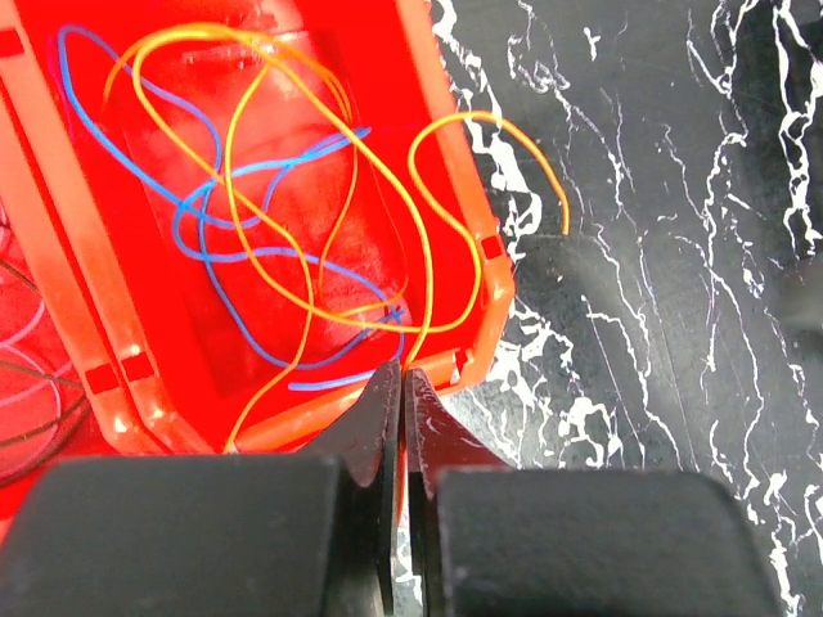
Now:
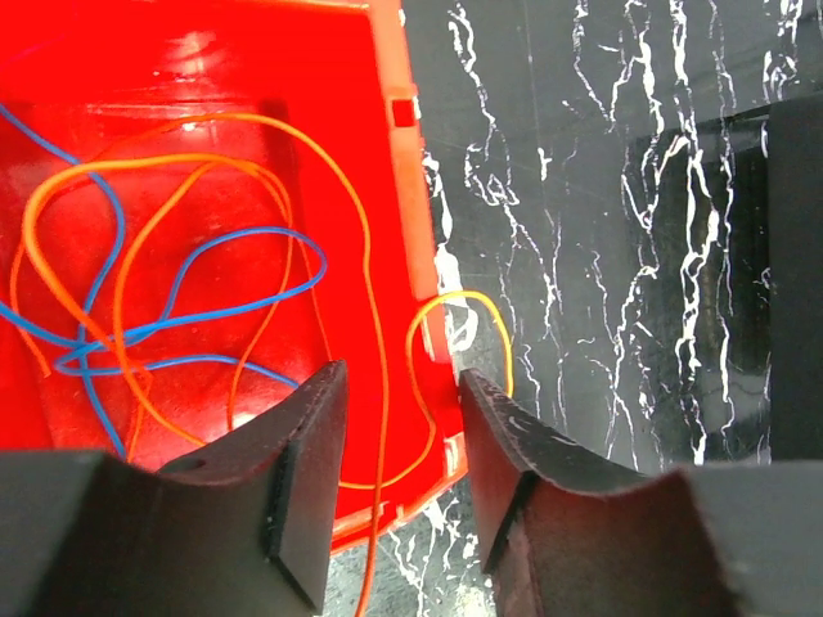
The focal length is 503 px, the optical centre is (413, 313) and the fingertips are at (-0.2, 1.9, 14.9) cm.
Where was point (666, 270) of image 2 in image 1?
[759, 135]
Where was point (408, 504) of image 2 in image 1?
[472, 346]
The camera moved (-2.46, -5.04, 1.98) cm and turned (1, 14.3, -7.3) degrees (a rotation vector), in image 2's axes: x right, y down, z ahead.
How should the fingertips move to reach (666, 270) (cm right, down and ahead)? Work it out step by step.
In image 1: (759, 135)
Lens distortion: small
Corrected for the turn = (759, 135) rotated by (-1, -14.3, 7.3) degrees = (613, 199)
Shift in y = 199 - 270 = -71 px
Pixels from centre = 199 - 313 = -114 px
Depth = (focal length * move down - pixels from centre * move ahead) / shift = (503 * (-5.04) - (-114) * 1.98) / (-71) = (-2535.12 - (-225.72)) / (-71) = -2309.4 / (-71) = 32.5 cm
Right of the camera: about 16.5 cm
Down from the camera: about -2.8 cm
Offset = (right, down, depth) - fingertips = (16.5, -2.8, 32.5) - (-0.2, 1.9, 14.9) = (16.7, -4.7, 17.6) cm
Would the fingertips close on that exact spot? no
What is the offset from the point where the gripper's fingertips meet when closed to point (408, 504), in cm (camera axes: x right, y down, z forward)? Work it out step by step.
In image 1: (472, 346)
Lens distortion: small
Corrected for the turn = (472, 346) rotated by (-1, -14.3, 7.3) degrees = (341, 354)
Shift in y = 354 - 504 = -150 px
Pixels from centre = 354 - 313 = 41 px
Depth = (focal length * move down - pixels from centre * move ahead) / shift = (503 * (-5.04) - 41 * 1.98) / (-150) = (-2535.12 - 81.18) / (-150) = -2616.3 / (-150) = 17.4 cm
Right of the camera = (x - centre x) * depth / focal length = (408 - 413) * 17.4 / 503 = -0.2 cm
Down from the camera = (y - centre y) * depth / focal length = (504 - 313) * 17.4 / 503 = 6.6 cm
Offset = (right, down, depth) - fingertips = (-0.2, 6.6, 17.4) - (-0.2, 1.9, 14.9) = (0.0, 4.7, 2.5) cm
Would the fingertips close on that exact spot? no
